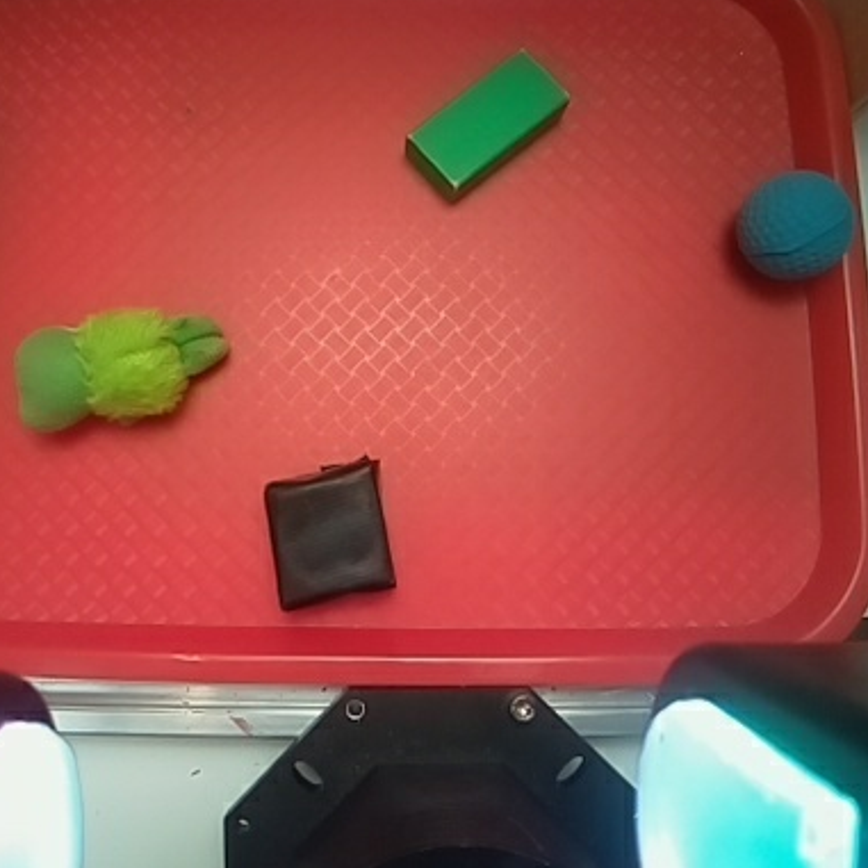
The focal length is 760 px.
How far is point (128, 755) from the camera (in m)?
0.293
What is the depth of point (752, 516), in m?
0.292
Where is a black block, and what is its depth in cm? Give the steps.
Position in the image: (326, 529)
Opposite edges: (320, 472), (338, 596)
Size in the image = √((338 - 320)² + (596 - 472)²) = 125 px
Physical size ≈ 4.6 cm
Depth = focal length · physical size / size in the image = 760 · 4.6 / 125 = 28.0 cm
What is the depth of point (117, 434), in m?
0.303
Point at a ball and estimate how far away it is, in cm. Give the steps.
Position in the image: (798, 224)
Opposite edges: (737, 226), (855, 226)
Size in the image = 855 - 737 = 118 px
Physical size ≈ 4.3 cm
Depth = focal length · physical size / size in the image = 760 · 4.3 / 118 = 27.7 cm
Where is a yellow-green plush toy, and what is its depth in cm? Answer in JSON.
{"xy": [112, 372], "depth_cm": 28.4}
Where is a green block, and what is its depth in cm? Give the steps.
Position in the image: (486, 126)
Opposite edges: (423, 173), (553, 73)
Size in the image = √((553 - 423)² + (173 - 73)²) = 164 px
Physical size ≈ 6.9 cm
Depth = focal length · physical size / size in the image = 760 · 6.9 / 164 = 32.0 cm
